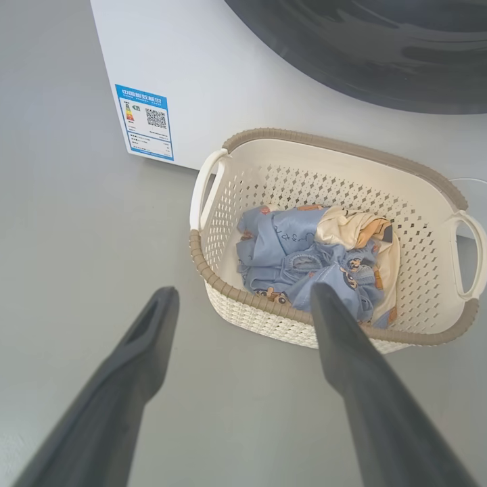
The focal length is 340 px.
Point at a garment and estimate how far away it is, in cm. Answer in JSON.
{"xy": [288, 261], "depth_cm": 39.2}
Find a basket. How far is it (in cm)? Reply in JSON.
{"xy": [285, 168], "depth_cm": 42.4}
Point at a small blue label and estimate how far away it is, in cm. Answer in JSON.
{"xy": [143, 105], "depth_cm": 41.3}
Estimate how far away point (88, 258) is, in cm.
42.9
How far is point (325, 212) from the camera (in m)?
0.39
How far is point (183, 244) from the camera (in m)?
0.45
